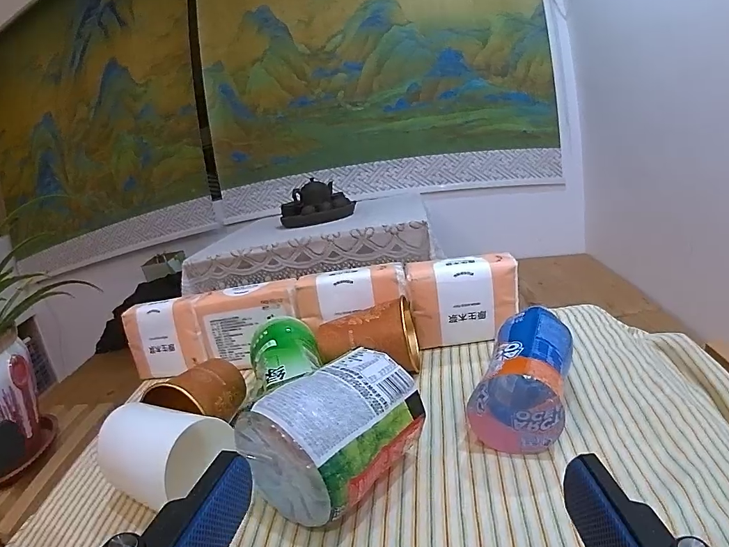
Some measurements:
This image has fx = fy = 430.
[request] Of the statements the white cylinder @ (154,453) is nearer or the cup is nearer, regarding closeness to the lens, which one is an error?
[reply] the cup is nearer
[request] Tapping the white cylinder @ (154,453) on its right side as the camera sees it: will that move the white cylinder @ (154,453) away from the blue-orange bottle @ (514,409)?
[reply] yes
[request] Rebuilding this photo as paper cutout layers, should the white cylinder @ (154,453) be placed behind the cup?
[reply] no
[request] Turning the photo upside down by flipping it top to bottom, on which side would the white cylinder @ (154,453) appear, right or left?
[reply] left
[request] Suppose a light puff of air blows the cup slightly toward the camera's left. Do the cup and the blue-orange bottle @ (514,409) end up closer together or further apart?
[reply] further apart
[request] Reading the photo row by row from the bottom, which of the cup or the white cylinder @ (154,453) would you reach first?
[reply] the white cylinder
